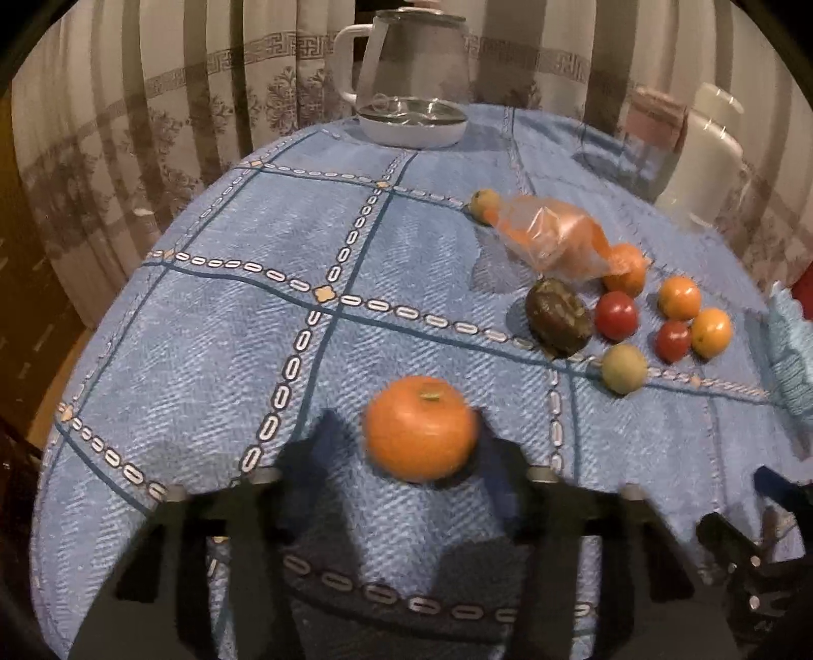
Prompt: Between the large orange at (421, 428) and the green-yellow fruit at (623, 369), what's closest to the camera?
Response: large orange

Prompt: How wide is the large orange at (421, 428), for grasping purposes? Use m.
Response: 0.039

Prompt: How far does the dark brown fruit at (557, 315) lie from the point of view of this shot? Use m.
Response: 0.141

